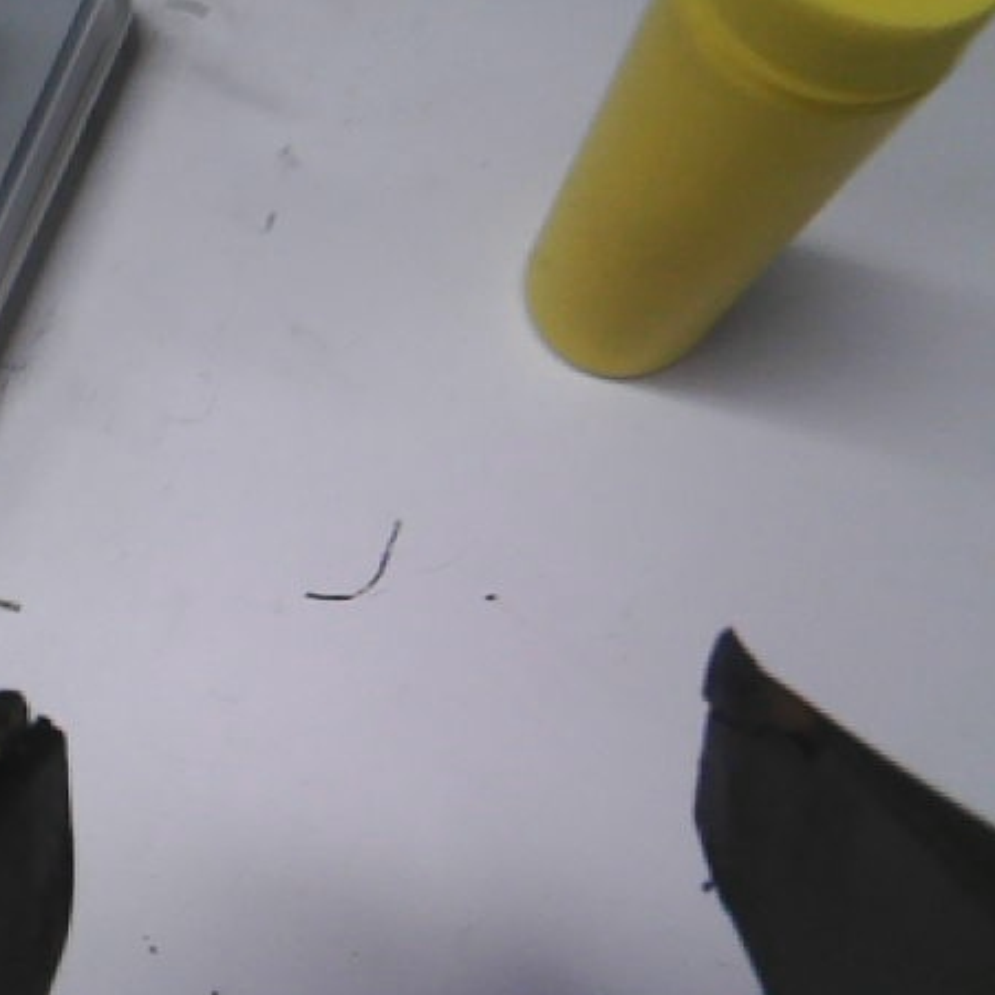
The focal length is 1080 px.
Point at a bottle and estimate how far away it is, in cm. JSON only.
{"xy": [766, 76], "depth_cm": 20.5}
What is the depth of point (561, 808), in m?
0.31
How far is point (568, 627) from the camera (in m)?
0.33
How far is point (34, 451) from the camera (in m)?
0.33
